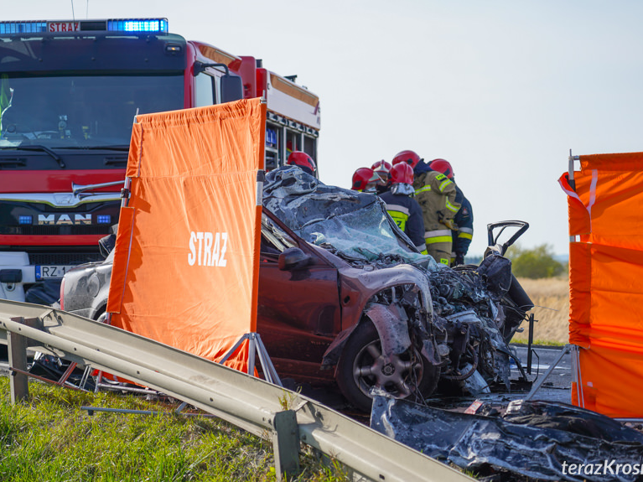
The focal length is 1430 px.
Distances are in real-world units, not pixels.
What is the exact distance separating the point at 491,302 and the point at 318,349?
317 centimetres

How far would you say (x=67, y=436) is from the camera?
8479 millimetres

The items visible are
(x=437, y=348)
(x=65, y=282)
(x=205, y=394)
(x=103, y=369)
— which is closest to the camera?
(x=205, y=394)

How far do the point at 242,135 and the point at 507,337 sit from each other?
661 centimetres

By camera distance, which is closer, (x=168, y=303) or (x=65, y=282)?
(x=168, y=303)

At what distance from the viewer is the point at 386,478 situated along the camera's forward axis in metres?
5.69

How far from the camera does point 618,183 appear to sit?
953 centimetres

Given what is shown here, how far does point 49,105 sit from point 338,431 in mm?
10953

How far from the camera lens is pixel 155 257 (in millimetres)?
10829

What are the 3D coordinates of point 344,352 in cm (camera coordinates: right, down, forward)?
(17, 86, 1095)

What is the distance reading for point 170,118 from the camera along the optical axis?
10812 millimetres

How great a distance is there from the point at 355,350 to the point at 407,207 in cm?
783

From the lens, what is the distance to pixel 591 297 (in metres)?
9.84

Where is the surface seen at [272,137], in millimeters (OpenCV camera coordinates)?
(-724, -1509, 20896)

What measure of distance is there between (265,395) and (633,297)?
3358mm

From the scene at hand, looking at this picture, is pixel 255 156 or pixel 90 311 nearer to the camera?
pixel 255 156

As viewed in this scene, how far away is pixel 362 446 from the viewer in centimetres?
612

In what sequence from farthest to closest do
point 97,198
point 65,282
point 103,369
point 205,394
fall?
point 97,198 → point 65,282 → point 103,369 → point 205,394

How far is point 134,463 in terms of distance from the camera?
762 cm

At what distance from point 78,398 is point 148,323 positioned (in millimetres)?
969

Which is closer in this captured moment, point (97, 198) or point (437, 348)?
point (437, 348)

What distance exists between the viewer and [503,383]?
44.2 feet

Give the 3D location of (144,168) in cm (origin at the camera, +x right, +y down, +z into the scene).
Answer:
(-140, -57, 1134)
